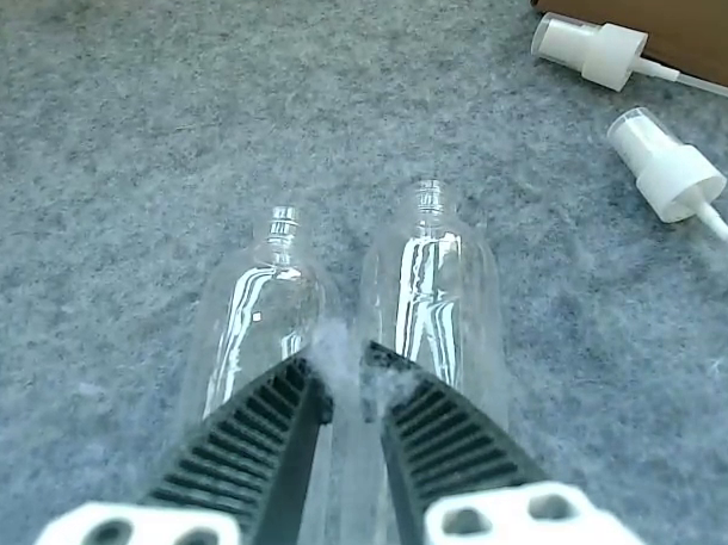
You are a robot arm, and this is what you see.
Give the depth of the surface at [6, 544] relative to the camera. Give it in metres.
0.143 m

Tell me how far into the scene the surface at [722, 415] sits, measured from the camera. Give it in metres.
0.157 m

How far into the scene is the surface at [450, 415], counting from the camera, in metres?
0.104 m

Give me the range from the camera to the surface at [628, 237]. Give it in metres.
0.188 m

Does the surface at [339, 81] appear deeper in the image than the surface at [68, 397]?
yes

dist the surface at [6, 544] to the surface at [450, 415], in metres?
0.129 m

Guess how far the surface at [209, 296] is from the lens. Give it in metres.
0.180 m

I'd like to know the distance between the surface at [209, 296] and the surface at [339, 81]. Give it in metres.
0.112 m

